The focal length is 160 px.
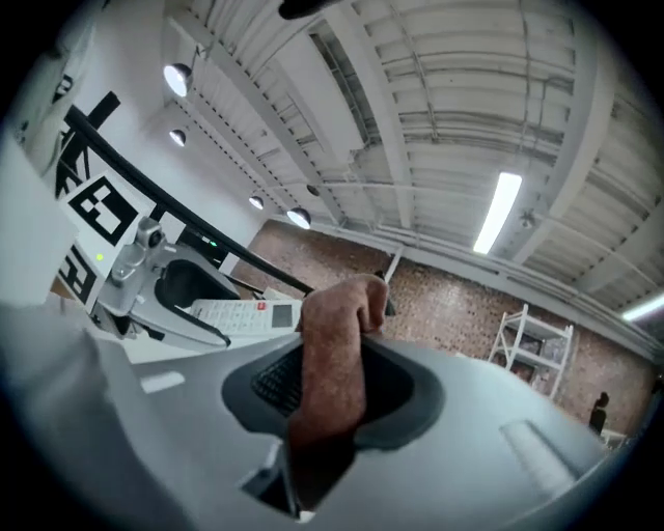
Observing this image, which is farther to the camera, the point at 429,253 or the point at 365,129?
the point at 429,253

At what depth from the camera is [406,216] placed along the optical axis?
2.414m

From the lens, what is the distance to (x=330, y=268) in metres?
3.749

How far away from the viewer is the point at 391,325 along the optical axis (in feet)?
8.225

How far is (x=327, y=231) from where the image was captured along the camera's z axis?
14.436 ft

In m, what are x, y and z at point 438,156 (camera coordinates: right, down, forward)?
(1.276, -1.255, 1.494)

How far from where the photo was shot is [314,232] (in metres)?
4.667

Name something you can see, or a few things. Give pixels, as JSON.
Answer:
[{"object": "cloth", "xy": [334, 358]}, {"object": "remote", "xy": [244, 311]}]

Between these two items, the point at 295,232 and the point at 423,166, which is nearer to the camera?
the point at 423,166

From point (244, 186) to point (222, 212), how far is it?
1252mm

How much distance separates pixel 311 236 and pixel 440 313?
3.775 metres

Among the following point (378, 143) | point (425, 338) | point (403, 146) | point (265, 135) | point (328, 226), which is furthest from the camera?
point (328, 226)

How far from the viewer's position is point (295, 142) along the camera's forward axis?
98.23 inches

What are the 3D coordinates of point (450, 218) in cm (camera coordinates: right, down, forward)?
(193.6, -67.0, 219.4)

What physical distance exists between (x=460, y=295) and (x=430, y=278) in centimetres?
60.2

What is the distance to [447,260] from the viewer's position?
100.00 inches

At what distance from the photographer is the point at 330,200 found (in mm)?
3605

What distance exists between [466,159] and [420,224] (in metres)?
1.587
